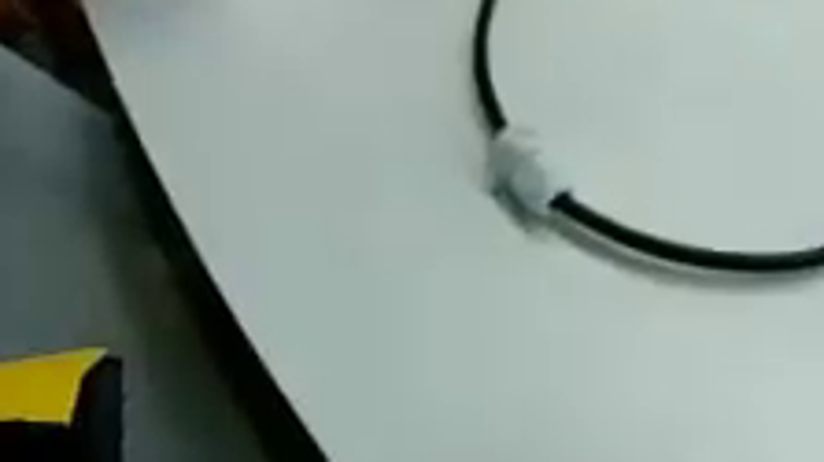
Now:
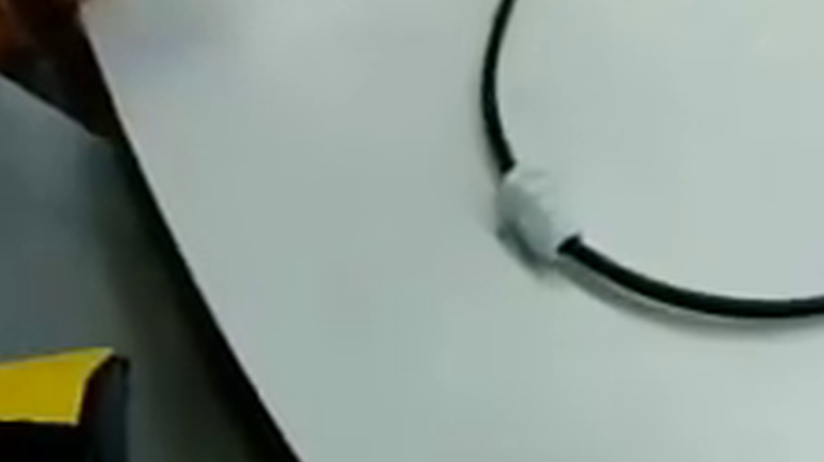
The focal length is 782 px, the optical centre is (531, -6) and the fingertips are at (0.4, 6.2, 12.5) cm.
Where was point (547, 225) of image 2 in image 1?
[540, 182]
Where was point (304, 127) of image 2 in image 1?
[299, 91]
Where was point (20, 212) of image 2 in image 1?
[15, 178]
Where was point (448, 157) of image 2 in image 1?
[440, 117]
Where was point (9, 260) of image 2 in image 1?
[3, 225]
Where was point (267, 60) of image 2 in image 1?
[260, 26]
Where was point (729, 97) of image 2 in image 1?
[714, 62]
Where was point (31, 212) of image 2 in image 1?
[26, 178]
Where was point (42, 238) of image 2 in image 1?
[36, 204]
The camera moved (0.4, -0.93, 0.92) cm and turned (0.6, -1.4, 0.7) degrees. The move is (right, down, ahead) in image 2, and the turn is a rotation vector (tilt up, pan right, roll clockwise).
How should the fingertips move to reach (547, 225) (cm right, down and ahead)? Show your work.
Match in image 1: (540, 182)
Lens distortion: too large to triangulate
Depth ≈ 24.6 cm
Right of the camera ≈ 0.5 cm
Down from the camera ≈ 7.5 cm
Offset = (right, down, depth) - fingertips = (0.5, 7.5, 24.6) - (0.4, 6.2, 12.5) = (0.1, 1.3, 12.1) cm
Between the fingers? no
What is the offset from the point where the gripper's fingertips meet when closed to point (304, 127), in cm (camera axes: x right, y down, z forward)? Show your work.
Match in image 1: (299, 91)
Lens distortion: small
Corrected for the turn = (299, 91) rotated by (-0.6, 1.4, -0.7) degrees = (321, 101)
Disparity in y = 101 - 127 = -26 px
Pixels from centre = 101 - (-6) = 107 px
Depth = (focal length · move down - pixels from centre · move ahead) / disparity = (782 · (-0.93) - 107 · 0.92) / (-26) = (-727.26 - 98.44) / (-26) = -825.7 / (-26) = 31.8 cm
Right of the camera ≈ -9.6 cm
Down from the camera ≈ 5.6 cm
Offset = (right, down, depth) - fingertips = (-9.6, 5.6, 31.8) - (0.4, 6.2, 12.5) = (-10.0, -0.6, 19.3) cm
Between the fingers? no
